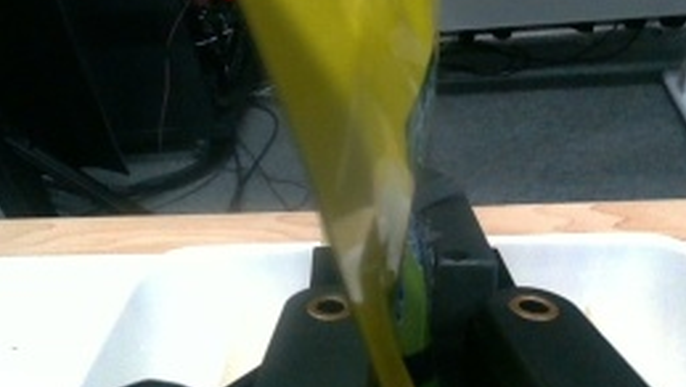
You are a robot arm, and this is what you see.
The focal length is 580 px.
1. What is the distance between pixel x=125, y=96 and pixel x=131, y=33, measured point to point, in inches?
About 7.3 in.
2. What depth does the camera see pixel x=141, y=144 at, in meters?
About 1.638 m.
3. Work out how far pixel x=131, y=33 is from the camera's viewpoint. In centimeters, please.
About 143.5 cm.
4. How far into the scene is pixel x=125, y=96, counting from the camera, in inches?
About 60.7 in.
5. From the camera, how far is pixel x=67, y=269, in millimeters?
About 404 mm.
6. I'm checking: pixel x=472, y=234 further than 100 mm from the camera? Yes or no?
No.
